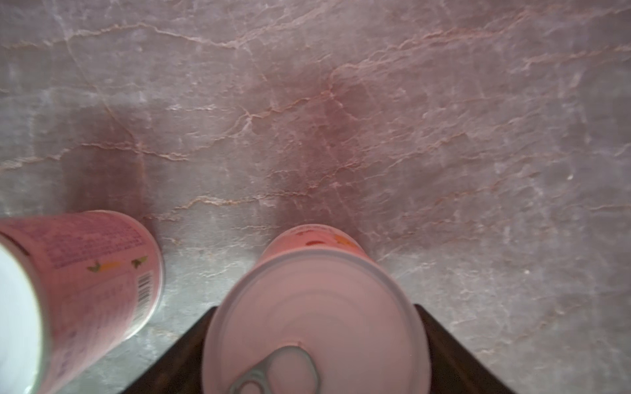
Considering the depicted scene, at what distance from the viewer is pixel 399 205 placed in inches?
5.48

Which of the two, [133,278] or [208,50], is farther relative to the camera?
[208,50]

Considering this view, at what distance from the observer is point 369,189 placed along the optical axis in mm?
139

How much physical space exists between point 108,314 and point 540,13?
0.290 metres

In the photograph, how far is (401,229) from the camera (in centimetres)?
13.9

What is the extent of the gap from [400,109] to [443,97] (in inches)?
1.12

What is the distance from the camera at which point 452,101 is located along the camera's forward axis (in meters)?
0.142

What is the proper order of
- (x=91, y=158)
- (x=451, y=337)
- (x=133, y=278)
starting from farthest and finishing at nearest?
1. (x=91, y=158)
2. (x=133, y=278)
3. (x=451, y=337)

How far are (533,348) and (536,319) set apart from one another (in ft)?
0.054

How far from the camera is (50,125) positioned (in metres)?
0.134

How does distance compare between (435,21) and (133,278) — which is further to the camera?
(435,21)

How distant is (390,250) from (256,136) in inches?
4.15

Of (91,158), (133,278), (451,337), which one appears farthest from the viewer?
(91,158)

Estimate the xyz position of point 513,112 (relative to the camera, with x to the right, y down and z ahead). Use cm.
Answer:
(12.6, -5.0, 14.3)

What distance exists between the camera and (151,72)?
13.7cm

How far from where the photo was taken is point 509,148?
14.2cm

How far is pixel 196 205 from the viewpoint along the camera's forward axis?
13.5cm

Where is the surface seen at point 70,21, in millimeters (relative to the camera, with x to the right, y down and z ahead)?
(-155, -104, 136)

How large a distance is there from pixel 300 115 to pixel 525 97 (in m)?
0.144

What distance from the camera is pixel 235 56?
0.454ft

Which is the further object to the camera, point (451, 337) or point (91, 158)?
point (91, 158)

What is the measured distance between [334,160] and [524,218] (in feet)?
0.404

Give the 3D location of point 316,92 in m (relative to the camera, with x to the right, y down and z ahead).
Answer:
(0.001, -0.061, 0.139)
